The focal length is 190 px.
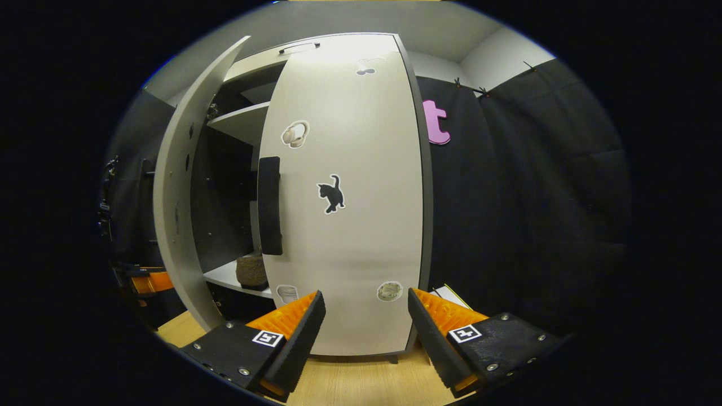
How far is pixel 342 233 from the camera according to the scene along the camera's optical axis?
24.9cm

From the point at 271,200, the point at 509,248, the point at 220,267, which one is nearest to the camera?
the point at 271,200

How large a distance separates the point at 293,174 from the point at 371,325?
1.033ft

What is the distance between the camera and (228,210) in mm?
468

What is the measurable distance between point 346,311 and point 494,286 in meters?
0.95

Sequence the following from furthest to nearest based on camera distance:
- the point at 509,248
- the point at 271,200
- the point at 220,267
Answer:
the point at 509,248
the point at 220,267
the point at 271,200

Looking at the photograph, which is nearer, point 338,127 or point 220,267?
point 338,127

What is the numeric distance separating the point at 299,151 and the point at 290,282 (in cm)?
23.0

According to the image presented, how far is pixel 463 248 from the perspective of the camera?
706 millimetres

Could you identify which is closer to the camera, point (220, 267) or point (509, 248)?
point (220, 267)

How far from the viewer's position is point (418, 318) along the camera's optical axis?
0.11 meters

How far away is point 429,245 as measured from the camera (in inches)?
10.04

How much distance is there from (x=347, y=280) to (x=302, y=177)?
18.6cm

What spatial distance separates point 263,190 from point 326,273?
162 millimetres

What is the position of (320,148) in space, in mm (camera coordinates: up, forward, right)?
(98, 243, -60)

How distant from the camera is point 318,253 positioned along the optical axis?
24.9 centimetres

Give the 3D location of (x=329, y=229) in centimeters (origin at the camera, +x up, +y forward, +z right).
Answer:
(-3.5, 24.8, -4.5)

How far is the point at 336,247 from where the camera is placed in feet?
0.82

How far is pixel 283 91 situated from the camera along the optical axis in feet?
0.78

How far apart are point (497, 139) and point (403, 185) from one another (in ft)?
2.86

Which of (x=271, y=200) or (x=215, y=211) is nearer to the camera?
(x=271, y=200)

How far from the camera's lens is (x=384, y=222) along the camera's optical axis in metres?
0.25

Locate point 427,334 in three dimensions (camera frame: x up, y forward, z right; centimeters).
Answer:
(-9.2, 8.2, 4.2)
